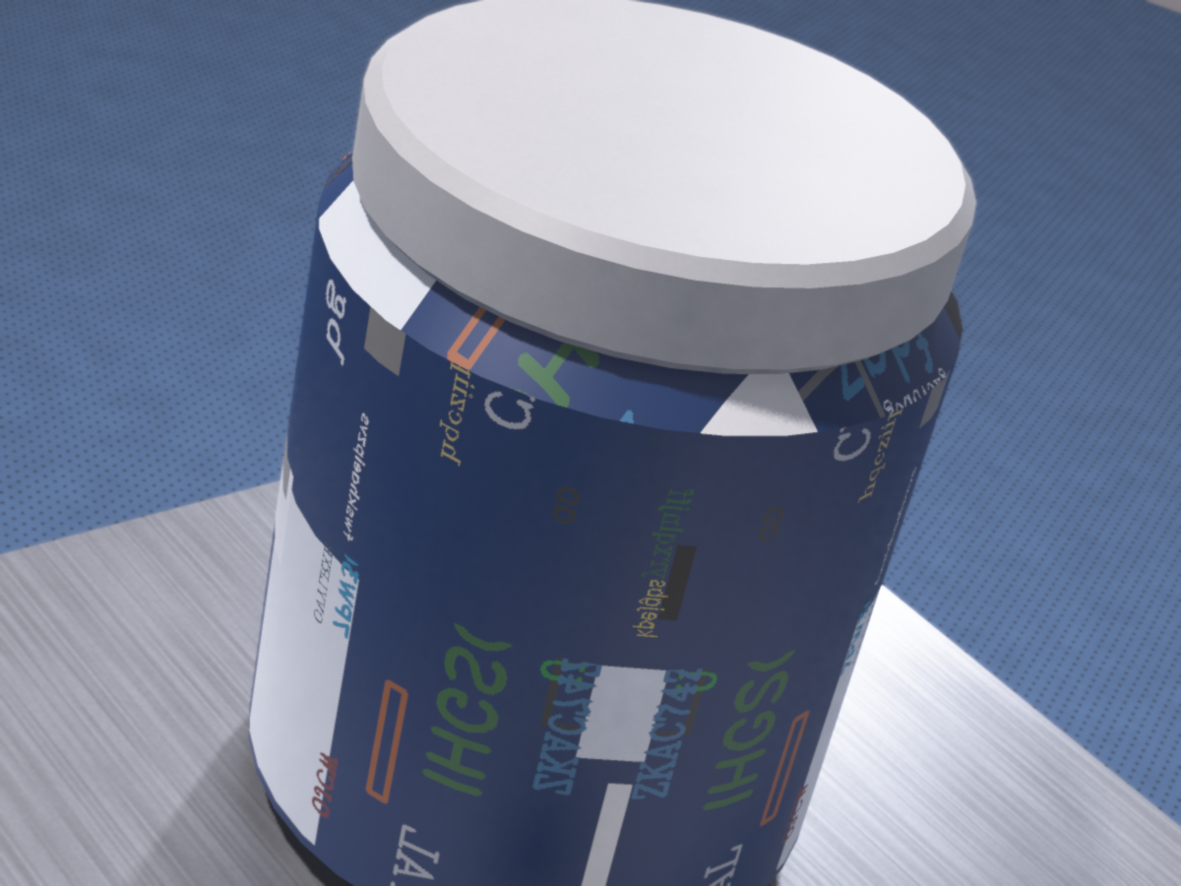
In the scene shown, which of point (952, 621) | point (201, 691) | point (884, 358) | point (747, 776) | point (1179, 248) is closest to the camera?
point (884, 358)

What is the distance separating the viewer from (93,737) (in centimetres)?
32.0

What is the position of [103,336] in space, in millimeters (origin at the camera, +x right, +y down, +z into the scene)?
(-642, -141, 2819)

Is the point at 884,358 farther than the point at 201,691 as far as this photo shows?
No

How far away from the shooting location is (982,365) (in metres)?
3.220

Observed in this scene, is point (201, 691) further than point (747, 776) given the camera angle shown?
Yes

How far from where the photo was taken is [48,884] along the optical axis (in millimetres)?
294

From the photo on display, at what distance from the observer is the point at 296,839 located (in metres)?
0.310

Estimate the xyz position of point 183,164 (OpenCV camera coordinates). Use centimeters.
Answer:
(-62.2, -42.5, 326.6)

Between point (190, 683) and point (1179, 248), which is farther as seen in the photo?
point (1179, 248)

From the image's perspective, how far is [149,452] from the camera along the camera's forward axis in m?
2.619

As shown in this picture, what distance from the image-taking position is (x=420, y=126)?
255mm

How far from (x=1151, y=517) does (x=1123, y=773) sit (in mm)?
583

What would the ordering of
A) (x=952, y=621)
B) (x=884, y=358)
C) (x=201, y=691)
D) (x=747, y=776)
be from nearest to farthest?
(x=884, y=358)
(x=747, y=776)
(x=201, y=691)
(x=952, y=621)

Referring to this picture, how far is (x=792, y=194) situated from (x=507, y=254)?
38 millimetres

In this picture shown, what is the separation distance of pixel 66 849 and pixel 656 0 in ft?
13.280

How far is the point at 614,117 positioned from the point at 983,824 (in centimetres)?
14.0

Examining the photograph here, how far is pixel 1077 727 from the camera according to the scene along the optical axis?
98.97 inches

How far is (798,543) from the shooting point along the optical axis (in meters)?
0.263

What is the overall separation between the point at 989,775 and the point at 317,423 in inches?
5.51

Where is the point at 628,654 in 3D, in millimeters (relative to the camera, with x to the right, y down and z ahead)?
(5, 26, 265)

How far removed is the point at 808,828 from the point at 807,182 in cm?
11.6

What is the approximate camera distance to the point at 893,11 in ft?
14.578
